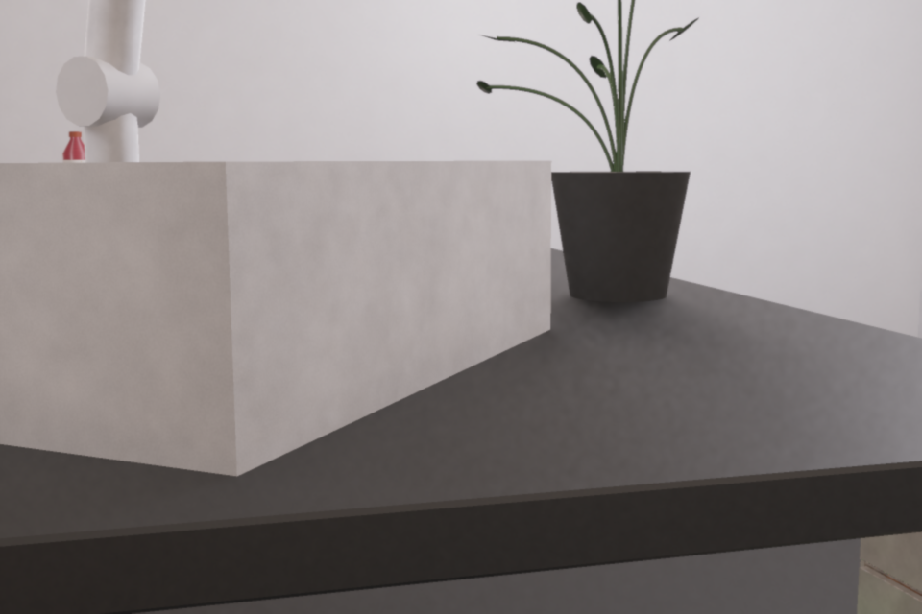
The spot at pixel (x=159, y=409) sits 41 centimetres from the camera.
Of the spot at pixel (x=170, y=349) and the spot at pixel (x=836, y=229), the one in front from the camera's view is the spot at pixel (x=170, y=349).
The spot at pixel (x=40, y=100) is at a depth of 345 centimetres.
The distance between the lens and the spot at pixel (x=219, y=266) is 39 centimetres.
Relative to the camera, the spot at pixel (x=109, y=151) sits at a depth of 111 centimetres.
